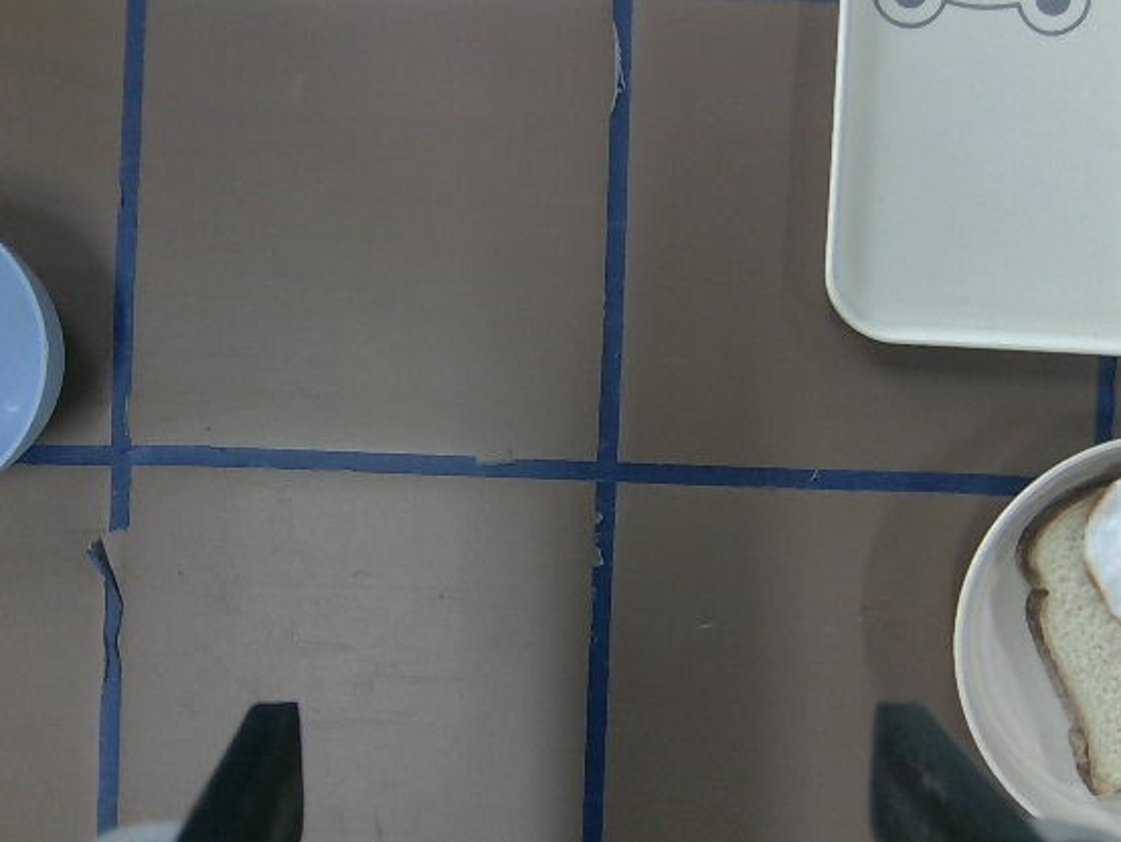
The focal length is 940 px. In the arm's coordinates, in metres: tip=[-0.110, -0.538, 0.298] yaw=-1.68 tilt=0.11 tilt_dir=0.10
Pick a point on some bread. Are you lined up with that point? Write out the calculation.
Bread: at (1097, 660)
Going straight down, the gripper lands at: (548, 507)
Error right in the image ≈ 0.258 m
Error up in the image ≈ -0.073 m
Image right, in the arm's axes = (cos(yaw), sin(yaw)) = (cos(-1.68), sin(-1.68)) = (-0.109, -0.994)
Image up, in the arm's axes = (-sin(yaw), cos(yaw)) = (0.994, -0.109)
Move = error right · image right + error up · image up = 0.258 · (-0.109, -0.994) + (-0.073) · (0.994, -0.109) = (-0.101, -0.248) m
New position = tip + move = (-0.110, -0.538) + (-0.101, -0.248) = (-0.211, -0.786) m
Distance to move = √((-0.101)² + (-0.248)²) = 0.268 m
Lined up (within 0.02 m)? 0.268 ≥ 0.02, so no
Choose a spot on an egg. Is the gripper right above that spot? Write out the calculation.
Egg: at (1115, 549)
Going straight down, the gripper lands at: (548, 507)
Error right in the image ≈ 0.263 m
Error up in the image ≈ -0.019 m
Image right, in the arm's axes = (cos(yaw), sin(yaw)) = (cos(-1.68), sin(-1.68)) = (-0.109, -0.994)
Image up, in the arm's axes = (-sin(yaw), cos(yaw)) = (0.994, -0.109)
Move = error right · image right + error up · image up = 0.263 · (-0.109, -0.994) + (-0.019) · (0.994, -0.109) = (-0.048, -0.259) m
New position = tip + move = (-0.110, -0.538) + (-0.048, -0.259) = (-0.158, -0.797) m
Distance to move = √((-0.048)² + (-0.259)²) = 0.263 m
Lined up (within 0.02 m)? 0.263 ≥ 0.02, so no
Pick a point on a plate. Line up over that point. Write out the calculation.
Plate: at (1012, 705)
Going straight down, the gripper lands at: (548, 507)
Error right in the image ≈ 0.222 m
Error up in the image ≈ -0.097 m
Image right, in the arm's axes = (cos(yaw), sin(yaw)) = (cos(-1.68), sin(-1.68)) = (-0.109, -0.994)
Image up, in the arm's axes = (-sin(yaw), cos(yaw)) = (0.994, -0.109)
Move = error right · image right + error up · image up = 0.222 · (-0.109, -0.994) + (-0.097) · (0.994, -0.109) = (-0.121, -0.210) m
New position = tip + move = (-0.110, -0.538) + (-0.121, -0.210) = (-0.231, -0.748) m
Distance to move = √((-0.121)² + (-0.210)²) = 0.242 m
Lined up to begin with (within 0.02 m)? 0.242 ≥ 0.02, so no
